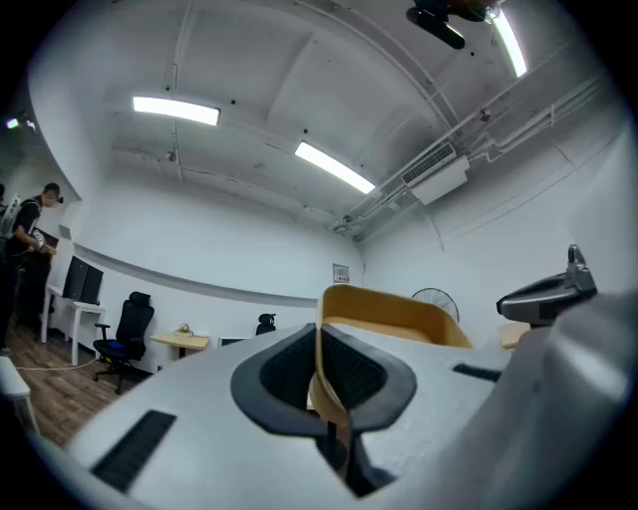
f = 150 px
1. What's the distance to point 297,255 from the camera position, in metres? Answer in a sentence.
Relative to the camera, point 297,255 sits at a depth of 2.81 m.
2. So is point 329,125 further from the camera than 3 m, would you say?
nope
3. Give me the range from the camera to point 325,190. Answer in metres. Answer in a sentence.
In this image, the depth of point 325,190 is roughly 2.78 m.
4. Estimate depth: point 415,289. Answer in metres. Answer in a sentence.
Relative to the camera, point 415,289 sits at a depth of 2.43 m.
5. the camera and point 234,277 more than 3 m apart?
nope
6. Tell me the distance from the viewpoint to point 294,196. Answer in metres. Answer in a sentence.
Point 294,196 lies at roughly 2.66 m from the camera.
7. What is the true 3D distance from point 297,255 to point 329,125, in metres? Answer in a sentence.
Going straight from point 297,255 to point 329,125 covers 2.20 m.
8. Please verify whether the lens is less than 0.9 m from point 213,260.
nope
